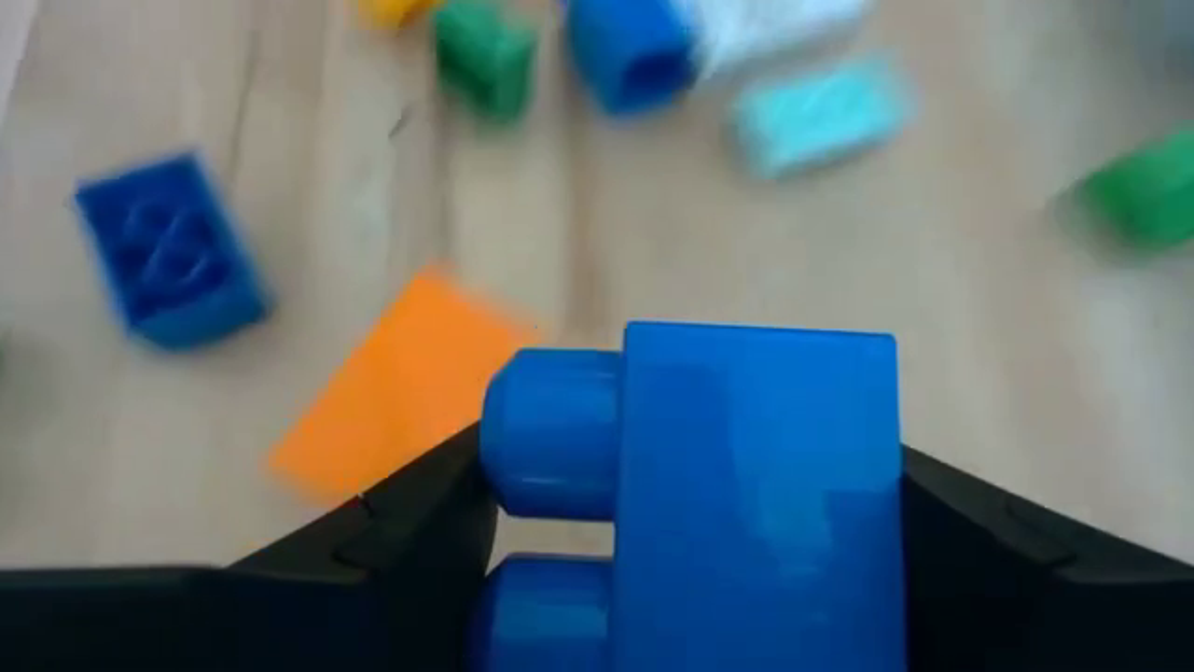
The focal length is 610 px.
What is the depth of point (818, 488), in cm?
8.0
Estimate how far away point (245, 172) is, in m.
0.20
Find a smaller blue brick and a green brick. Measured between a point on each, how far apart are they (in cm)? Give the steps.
Smaller blue brick: pixel (189, 295), depth ≈ 16.2 cm
Green brick: pixel (487, 43), depth ≈ 19.3 cm
Offset across the image ≈ 11.2 cm
Depth offset = 19.3 - 16.2 = 3.1 cm
Straight-line distance = √(offset across the image² + depth offset²) = √(11.2² + 3.1²) = 11.6 cm
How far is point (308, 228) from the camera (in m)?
0.20
